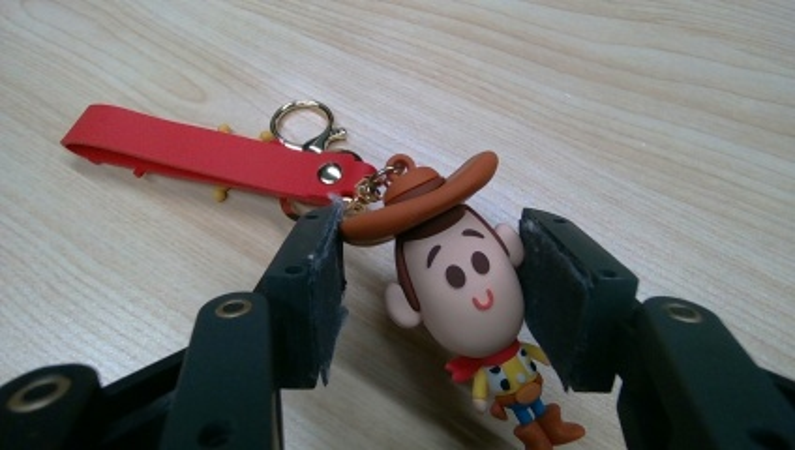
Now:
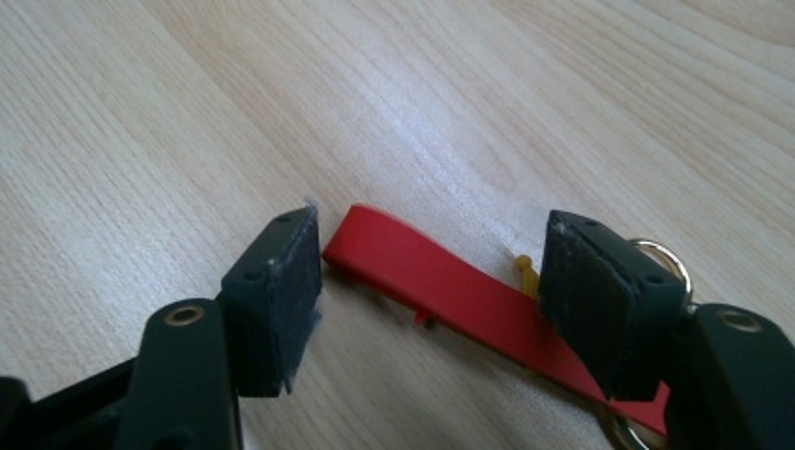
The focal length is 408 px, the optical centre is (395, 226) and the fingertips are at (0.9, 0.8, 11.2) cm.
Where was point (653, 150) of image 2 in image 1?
[311, 46]
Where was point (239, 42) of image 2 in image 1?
out of view
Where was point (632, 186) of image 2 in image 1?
[296, 73]
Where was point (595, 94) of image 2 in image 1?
[266, 22]
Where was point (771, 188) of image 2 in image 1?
[401, 47]
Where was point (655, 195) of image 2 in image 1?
[313, 74]
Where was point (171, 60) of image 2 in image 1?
out of view
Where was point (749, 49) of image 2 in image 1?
out of view
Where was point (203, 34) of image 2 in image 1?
out of view
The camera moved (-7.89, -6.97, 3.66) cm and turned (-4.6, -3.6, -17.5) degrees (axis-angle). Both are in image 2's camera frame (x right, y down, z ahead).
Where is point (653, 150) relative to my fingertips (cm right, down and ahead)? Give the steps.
Match in image 1: (311, 46)
Lens distortion: small
Without the rotation = (311, 46) rotated by (4.6, 3.6, 17.5) degrees = (399, -7)
Parallax in x = 399 - 653 = -254 px
Pixels from centre = 399 - 395 = 4 px
Depth = (focal length * move right - pixels from centre * move ahead) / parallax = (408 * (-7.89) - 4 * 3.66) / (-254) = (-3219.12 - 14.64) / (-254) = -3233.76 / (-254) = 12.7 cm
Right of the camera = (x - centre x) * depth / focal length = (653 - 395) * 12.7 / 408 = 8.0 cm
Down from the camera = (y - centre y) * depth / focal length = (150 - 226) * 12.7 / 408 = -2.4 cm
Offset = (right, down, depth) - fingertips = (8.0, -2.4, 12.7) - (0.9, 0.8, 11.2) = (7.1, -3.2, 1.5) cm
If I closed now, would that point be between the fingertips? no
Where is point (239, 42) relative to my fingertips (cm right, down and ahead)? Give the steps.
Match in image 1: out of view, so can't triangulate
Depth ~ 12.9 cm
Right of the camera = (x - centre x) * depth / focal length = (239 - 395) * 12.9 / 408 = -4.9 cm
Down from the camera = (y - centre y) * depth / focal length = (42 - 226) * 12.9 / 408 = -5.8 cm
Offset = (right, down, depth) - fingertips = (-4.9, -5.8, 12.9) - (0.9, 0.8, 11.2) = (-5.8, -6.6, 1.7) cm
If I closed now, would that point be between the fingertips? no
